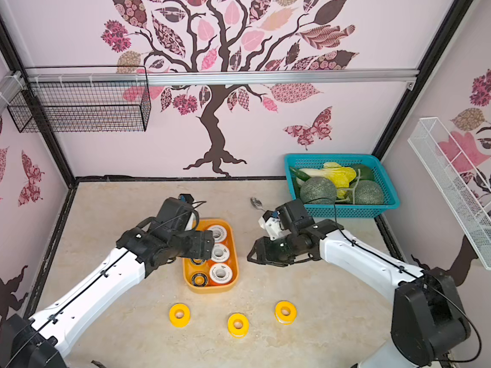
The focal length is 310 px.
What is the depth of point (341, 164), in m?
1.176
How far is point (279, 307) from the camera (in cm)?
88.4
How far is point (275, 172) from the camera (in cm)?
126.1
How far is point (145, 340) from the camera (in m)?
0.849
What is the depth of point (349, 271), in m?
0.583
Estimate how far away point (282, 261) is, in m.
0.794
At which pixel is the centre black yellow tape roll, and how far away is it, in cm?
(200, 279), 94.4 cm
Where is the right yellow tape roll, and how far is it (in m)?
(285, 311), 0.888 m
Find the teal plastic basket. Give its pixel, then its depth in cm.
(391, 201), 104.4 cm
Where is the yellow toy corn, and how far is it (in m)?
(342, 177), 1.109 m
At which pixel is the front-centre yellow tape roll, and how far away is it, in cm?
(242, 332), 84.8 cm
